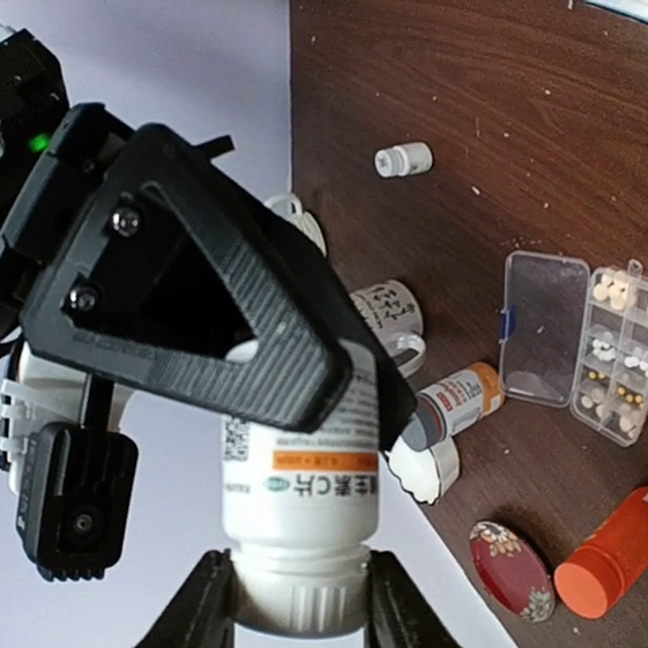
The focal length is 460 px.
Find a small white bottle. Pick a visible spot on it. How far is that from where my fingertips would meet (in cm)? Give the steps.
Where the fingertips would meet: at (299, 573), depth ≈ 9.3 cm
Small white bottle: at (299, 492), depth ≈ 7.9 cm
Ahead = object depth − fingertip depth = 7.9 − 9.3 = -1.4 cm
Right of the fingertips ≈ 0.0 cm
Down from the fingertips ≈ -2.5 cm
Distance = √(ahead² + right² + down²) = √((-1.4)² + 0.0² + (-2.5)²) = 2.9 cm
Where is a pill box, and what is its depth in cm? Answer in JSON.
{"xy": [586, 334], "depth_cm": 29.8}
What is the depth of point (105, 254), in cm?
9.9
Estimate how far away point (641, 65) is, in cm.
18.5
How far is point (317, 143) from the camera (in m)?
0.59
